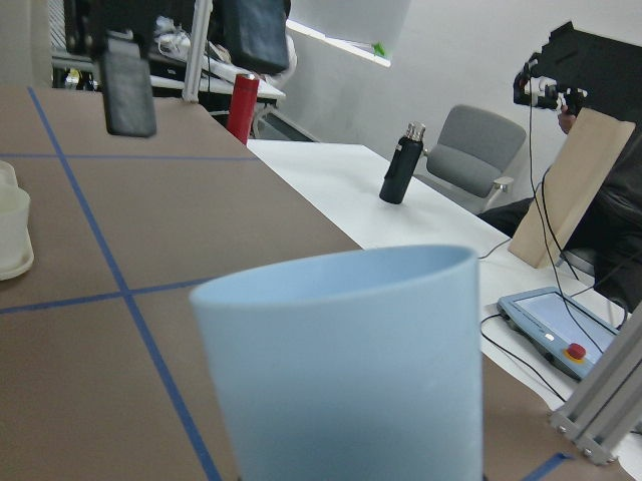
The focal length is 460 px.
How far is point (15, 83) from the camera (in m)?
1.530
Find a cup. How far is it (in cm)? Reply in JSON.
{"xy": [344, 356], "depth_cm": 10.9}
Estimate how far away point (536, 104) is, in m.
1.130
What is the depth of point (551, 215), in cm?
115.7
